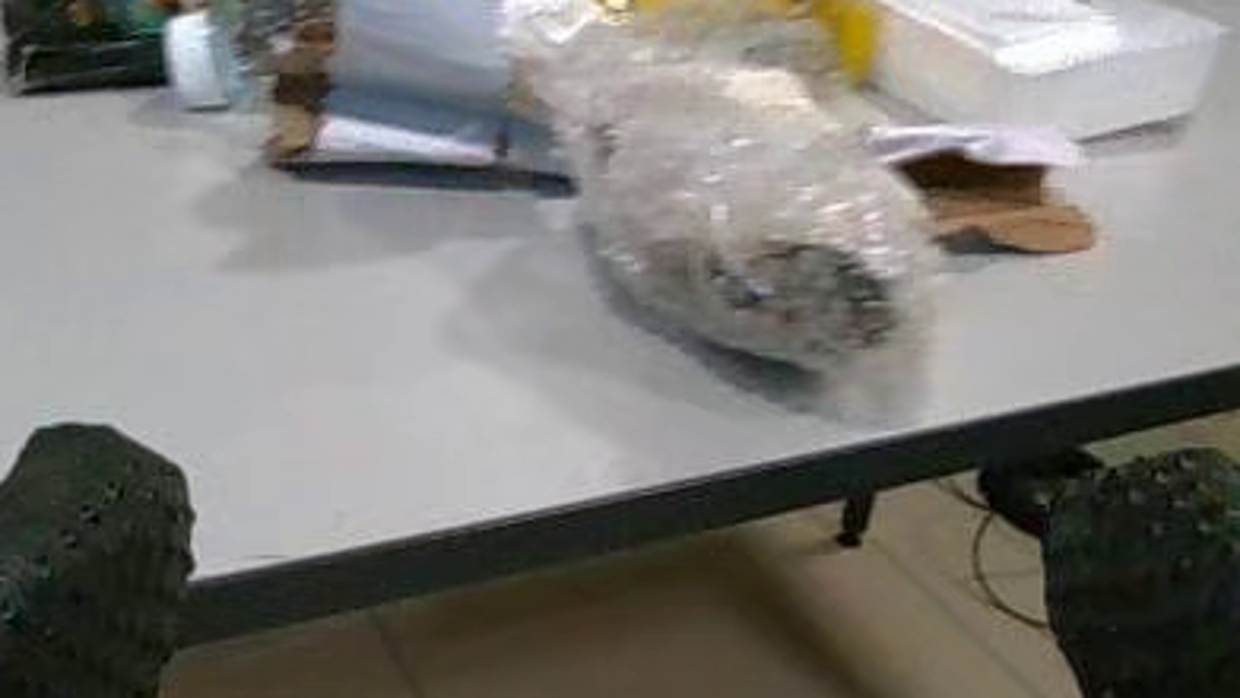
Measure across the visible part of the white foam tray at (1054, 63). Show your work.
Physical size ≈ 12.2 cm
Edge pixels: (881, 18), (1197, 101)
Apparent size = √((1197 − 881)² + (101 − 18)²) = 327 px
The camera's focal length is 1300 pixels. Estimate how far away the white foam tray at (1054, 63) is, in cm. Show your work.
Depth = focal length × physical size ÷ apparent size = 1300 × 12.2 ÷ 327 = 48.5 cm
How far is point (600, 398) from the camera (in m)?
0.30
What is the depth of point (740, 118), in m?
0.31
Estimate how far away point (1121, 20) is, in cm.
48.3
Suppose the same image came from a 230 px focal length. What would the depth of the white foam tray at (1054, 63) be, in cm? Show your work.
Depth = focal length × physical size ÷ apparent size = 230 × 12.2 ÷ 327 = 8.6 cm
